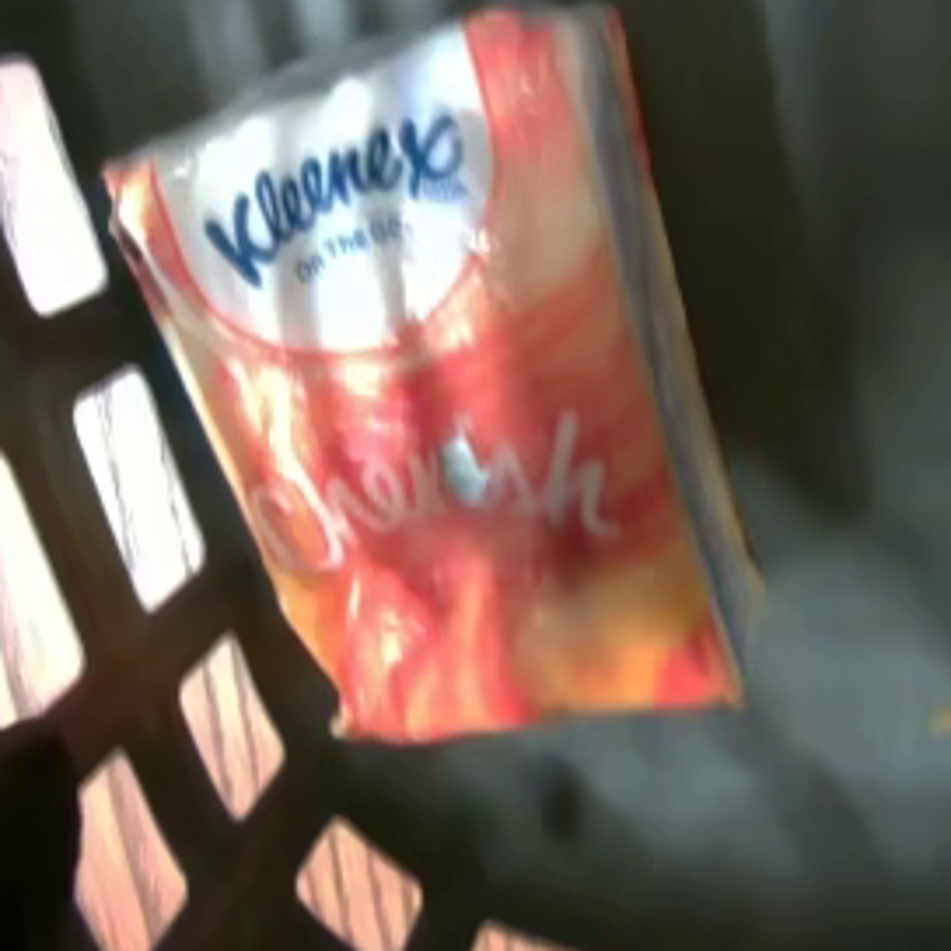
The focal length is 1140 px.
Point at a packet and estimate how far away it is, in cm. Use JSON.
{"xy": [389, 229], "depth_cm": 11.1}
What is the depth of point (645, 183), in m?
0.127
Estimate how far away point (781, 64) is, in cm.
12.6
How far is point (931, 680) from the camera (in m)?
0.146
